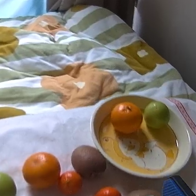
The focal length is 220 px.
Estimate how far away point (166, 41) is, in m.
1.171
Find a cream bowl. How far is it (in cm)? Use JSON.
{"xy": [184, 145], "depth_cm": 37.7}
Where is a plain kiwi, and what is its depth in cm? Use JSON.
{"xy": [88, 161], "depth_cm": 33.3}
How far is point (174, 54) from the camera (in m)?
1.134
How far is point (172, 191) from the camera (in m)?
0.094
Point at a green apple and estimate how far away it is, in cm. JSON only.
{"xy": [157, 114], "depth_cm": 39.8}
